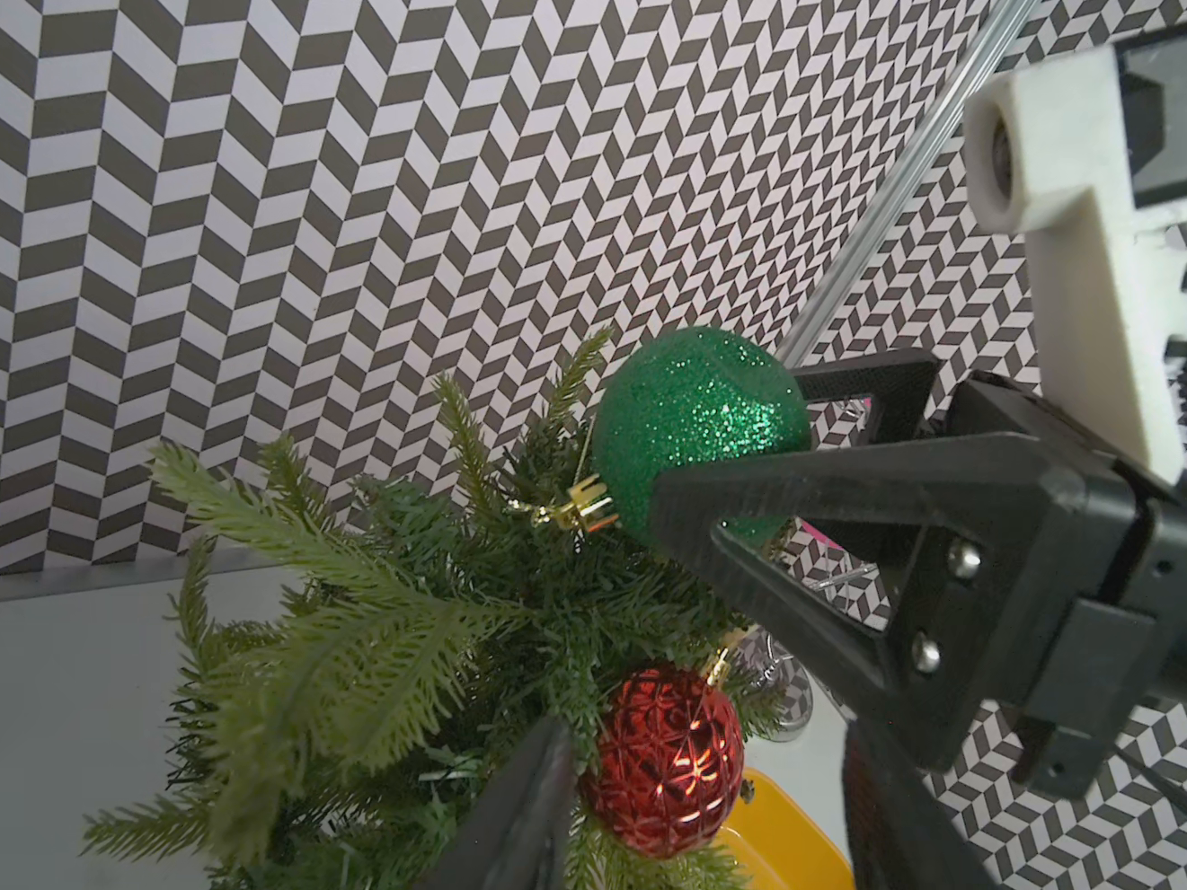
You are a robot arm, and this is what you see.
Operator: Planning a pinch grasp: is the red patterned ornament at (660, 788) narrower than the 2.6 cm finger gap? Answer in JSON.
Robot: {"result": false}
